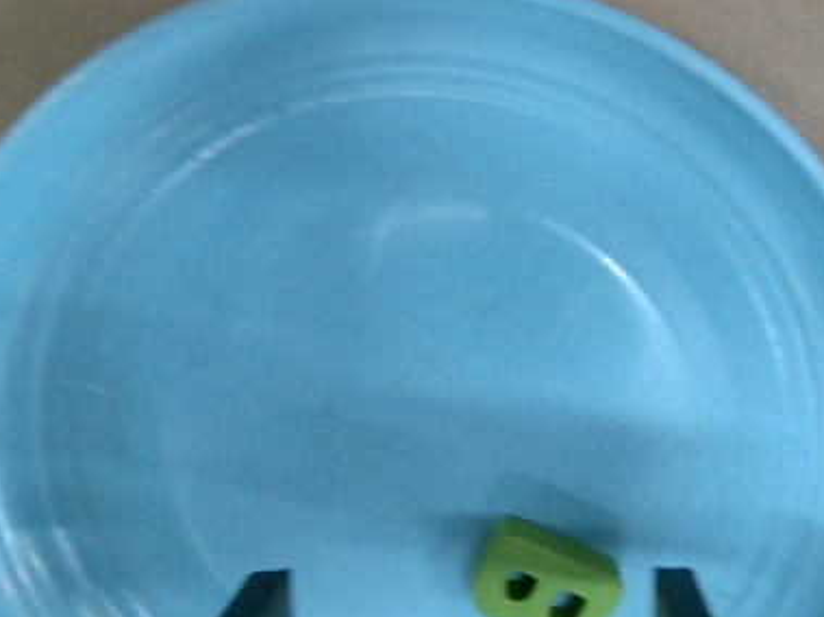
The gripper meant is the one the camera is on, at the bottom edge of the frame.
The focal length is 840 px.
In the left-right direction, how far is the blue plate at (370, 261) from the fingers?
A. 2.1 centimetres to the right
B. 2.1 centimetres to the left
B
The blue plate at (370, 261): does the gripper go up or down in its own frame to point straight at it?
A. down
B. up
B
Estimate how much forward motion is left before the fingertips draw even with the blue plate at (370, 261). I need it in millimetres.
15 millimetres
